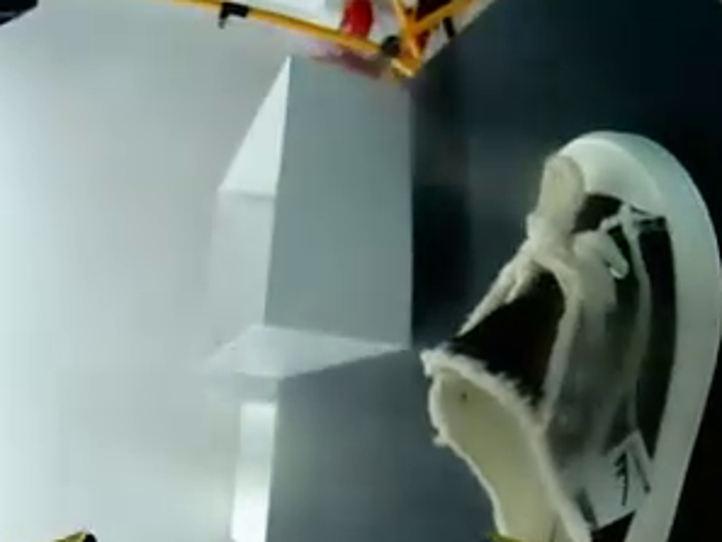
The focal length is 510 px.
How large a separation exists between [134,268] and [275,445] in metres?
1.01

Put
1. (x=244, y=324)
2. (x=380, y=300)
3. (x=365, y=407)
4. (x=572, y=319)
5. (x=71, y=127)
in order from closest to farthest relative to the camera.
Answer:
(x=572, y=319)
(x=380, y=300)
(x=365, y=407)
(x=244, y=324)
(x=71, y=127)

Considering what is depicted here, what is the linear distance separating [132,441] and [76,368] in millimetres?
292

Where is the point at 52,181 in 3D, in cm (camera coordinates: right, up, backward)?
(-102.0, 34.8, -150.3)

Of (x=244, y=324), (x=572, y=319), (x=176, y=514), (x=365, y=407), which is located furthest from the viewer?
(x=176, y=514)

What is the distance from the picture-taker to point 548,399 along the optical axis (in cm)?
17.8

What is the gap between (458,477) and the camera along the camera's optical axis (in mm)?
367

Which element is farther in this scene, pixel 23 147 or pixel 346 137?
pixel 23 147

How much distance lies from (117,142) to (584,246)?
5.774ft

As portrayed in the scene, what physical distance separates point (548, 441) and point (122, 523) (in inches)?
61.82

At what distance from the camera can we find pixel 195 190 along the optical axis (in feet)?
5.59

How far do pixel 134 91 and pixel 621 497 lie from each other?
1.95m

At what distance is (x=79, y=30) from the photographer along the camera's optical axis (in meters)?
1.68

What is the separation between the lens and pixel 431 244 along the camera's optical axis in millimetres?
474

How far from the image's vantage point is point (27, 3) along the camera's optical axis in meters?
1.04

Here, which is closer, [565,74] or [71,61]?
[565,74]

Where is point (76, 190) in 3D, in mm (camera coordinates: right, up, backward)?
(-935, 305, -1530)

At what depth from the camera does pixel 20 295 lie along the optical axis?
1.37 meters

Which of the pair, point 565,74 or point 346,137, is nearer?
point 565,74

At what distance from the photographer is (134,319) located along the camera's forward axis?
4.954 ft

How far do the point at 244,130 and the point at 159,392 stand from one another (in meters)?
1.00

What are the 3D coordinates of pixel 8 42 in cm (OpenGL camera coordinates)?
(-132.8, 99.5, -155.3)

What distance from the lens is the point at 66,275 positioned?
145.0cm
